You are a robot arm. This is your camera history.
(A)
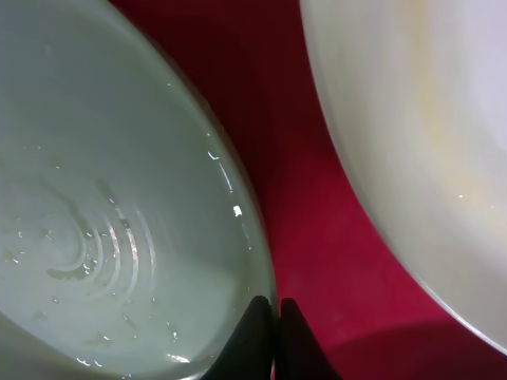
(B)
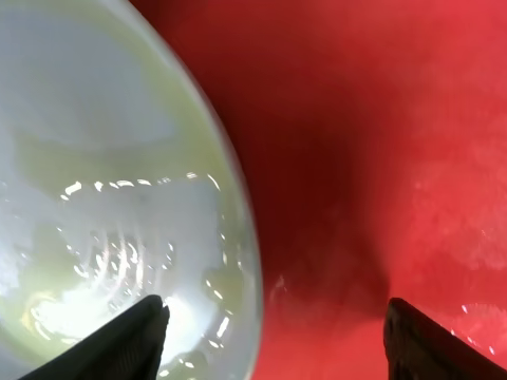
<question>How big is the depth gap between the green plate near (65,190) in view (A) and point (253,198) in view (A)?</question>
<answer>2 centimetres behind.</answer>
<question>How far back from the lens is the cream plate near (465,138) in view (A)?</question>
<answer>Estimated at 7 centimetres.</answer>
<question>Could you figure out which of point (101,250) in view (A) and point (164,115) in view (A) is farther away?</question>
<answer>Point (101,250) in view (A), by depth.</answer>
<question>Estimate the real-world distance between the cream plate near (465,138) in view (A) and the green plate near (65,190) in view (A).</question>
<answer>Best guess: 12 centimetres.</answer>
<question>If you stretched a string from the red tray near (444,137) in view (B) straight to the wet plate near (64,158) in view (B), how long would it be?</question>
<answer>roughly 11 centimetres</answer>
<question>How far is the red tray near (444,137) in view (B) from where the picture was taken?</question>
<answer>Around 8 centimetres.</answer>
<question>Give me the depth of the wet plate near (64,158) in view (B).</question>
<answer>Roughly 11 centimetres from the viewpoint.</answer>
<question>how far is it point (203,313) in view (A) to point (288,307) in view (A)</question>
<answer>That's roughly 5 centimetres.</answer>
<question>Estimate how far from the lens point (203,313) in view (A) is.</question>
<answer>It's about 12 centimetres away.</answer>
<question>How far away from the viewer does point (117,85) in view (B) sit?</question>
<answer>The depth is 9 centimetres.</answer>
